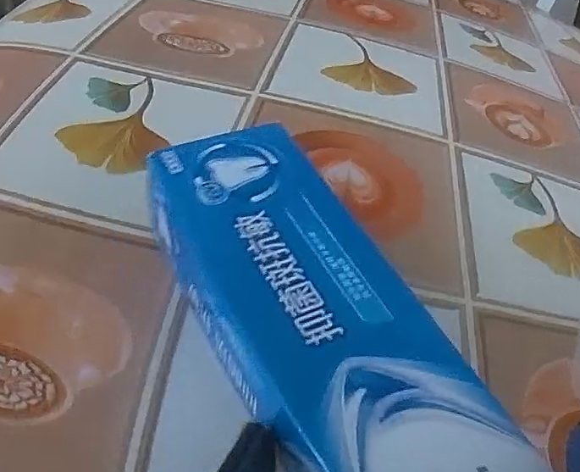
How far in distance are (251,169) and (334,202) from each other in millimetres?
28

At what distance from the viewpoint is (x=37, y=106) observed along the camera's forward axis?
8.33 inches

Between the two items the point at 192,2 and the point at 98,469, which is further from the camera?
the point at 192,2

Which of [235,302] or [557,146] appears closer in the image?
[235,302]

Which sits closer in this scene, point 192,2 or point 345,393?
point 345,393

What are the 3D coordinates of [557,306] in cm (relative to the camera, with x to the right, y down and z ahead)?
(10.5, 2.7, 18.4)

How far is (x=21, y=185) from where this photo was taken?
7.05 inches

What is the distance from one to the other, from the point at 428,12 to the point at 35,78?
0.295 m

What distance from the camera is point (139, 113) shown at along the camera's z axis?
21.9 cm

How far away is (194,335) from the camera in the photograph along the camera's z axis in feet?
0.500

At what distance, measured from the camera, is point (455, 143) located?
250mm

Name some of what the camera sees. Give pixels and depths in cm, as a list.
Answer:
- blue toothpaste box (385, 387): 11.0 cm

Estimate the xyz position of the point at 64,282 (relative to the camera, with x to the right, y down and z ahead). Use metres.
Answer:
(-0.073, 0.013, 0.156)

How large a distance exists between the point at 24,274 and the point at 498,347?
163mm

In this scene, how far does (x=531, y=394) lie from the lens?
0.507 feet

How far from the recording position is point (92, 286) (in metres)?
0.157

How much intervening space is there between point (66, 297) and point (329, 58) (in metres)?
0.201

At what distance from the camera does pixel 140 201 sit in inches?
7.30
